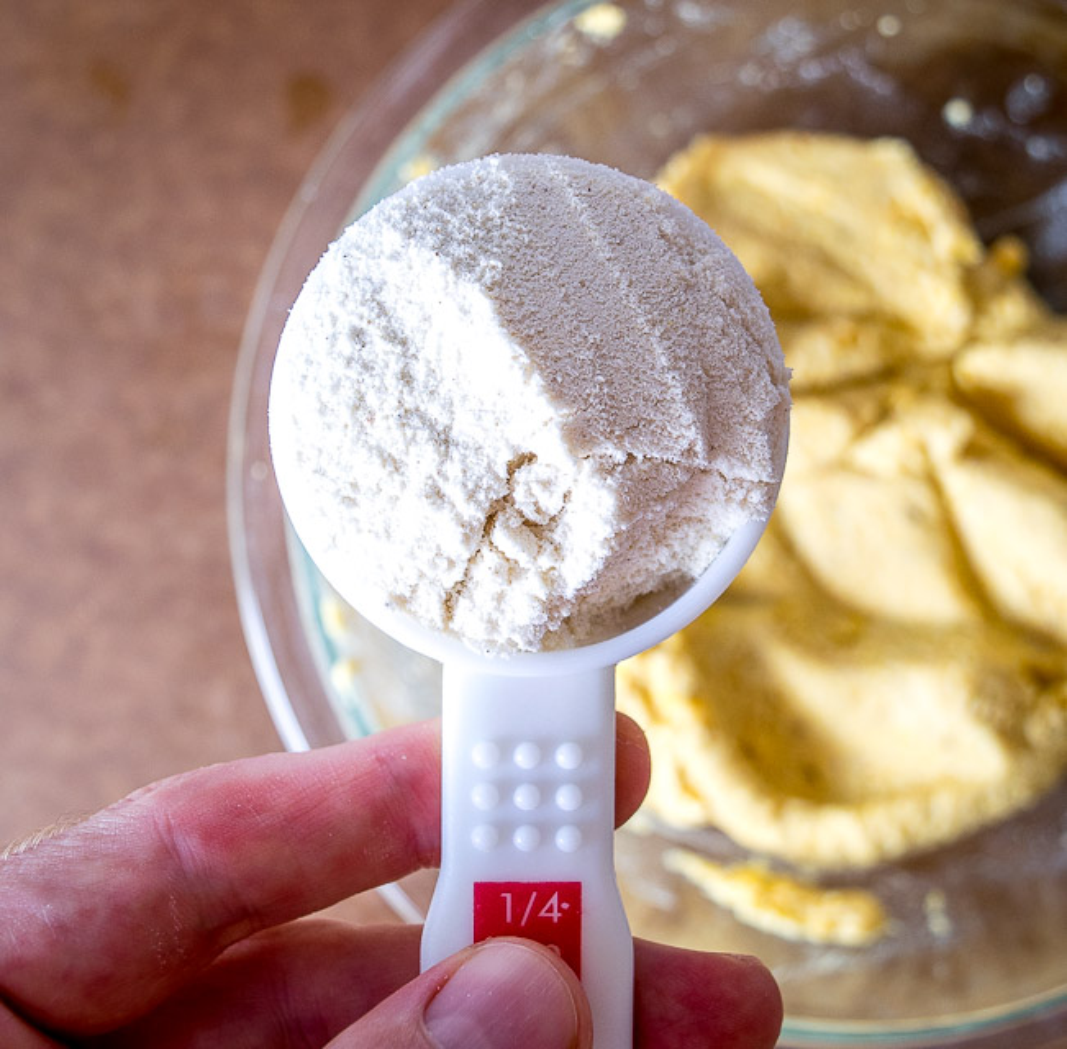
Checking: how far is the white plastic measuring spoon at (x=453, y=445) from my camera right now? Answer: I'd estimate 17.7cm.
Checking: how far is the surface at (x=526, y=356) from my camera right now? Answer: I'd estimate 17.2cm.
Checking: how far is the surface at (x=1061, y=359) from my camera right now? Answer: I'd estimate 26.5cm.
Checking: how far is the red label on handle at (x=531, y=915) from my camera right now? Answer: I'd estimate 19.2cm.
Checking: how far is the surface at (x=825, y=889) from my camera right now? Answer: I'd estimate 27.7cm.
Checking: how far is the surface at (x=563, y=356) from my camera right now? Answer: I'd estimate 17.5cm.
